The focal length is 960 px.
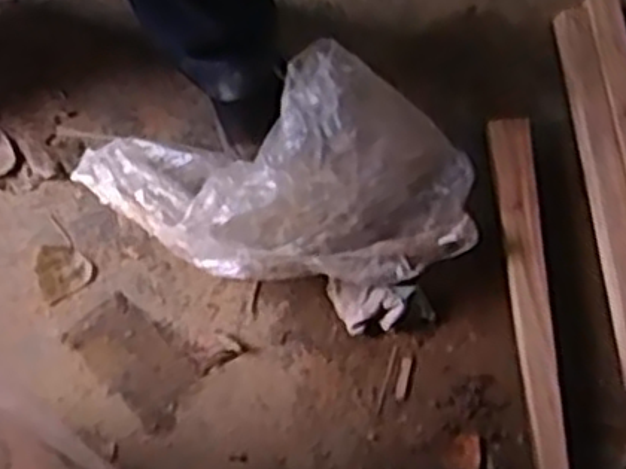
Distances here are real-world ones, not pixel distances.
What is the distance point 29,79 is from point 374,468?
60.5 cm

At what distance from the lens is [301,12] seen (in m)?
1.139

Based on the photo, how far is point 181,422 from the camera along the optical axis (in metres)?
1.053

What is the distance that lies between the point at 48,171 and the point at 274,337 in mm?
326

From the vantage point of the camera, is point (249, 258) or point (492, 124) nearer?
point (249, 258)

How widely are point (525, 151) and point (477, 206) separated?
85 mm

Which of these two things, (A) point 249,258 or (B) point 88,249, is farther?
(B) point 88,249

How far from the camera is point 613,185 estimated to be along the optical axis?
1.130 meters

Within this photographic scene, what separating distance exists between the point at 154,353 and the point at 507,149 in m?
0.464

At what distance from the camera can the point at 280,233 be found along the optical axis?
3.267ft

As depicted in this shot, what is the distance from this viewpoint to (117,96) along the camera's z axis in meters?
1.125

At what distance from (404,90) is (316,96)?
0.588ft

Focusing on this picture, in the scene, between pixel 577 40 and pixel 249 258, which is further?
pixel 577 40

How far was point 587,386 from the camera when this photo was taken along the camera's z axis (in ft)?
3.596

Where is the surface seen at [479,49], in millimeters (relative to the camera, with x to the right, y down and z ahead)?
(202, -226, 1174)

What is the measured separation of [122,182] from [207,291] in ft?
0.503

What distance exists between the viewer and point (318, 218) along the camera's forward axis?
3.321 ft

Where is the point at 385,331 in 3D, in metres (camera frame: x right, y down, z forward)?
(0.080, 0.108, 1.090)

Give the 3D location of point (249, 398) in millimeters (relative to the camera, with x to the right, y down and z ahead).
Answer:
(-70, 180, 1062)

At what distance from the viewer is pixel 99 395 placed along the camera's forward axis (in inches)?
41.37

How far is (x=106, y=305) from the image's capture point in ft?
3.513
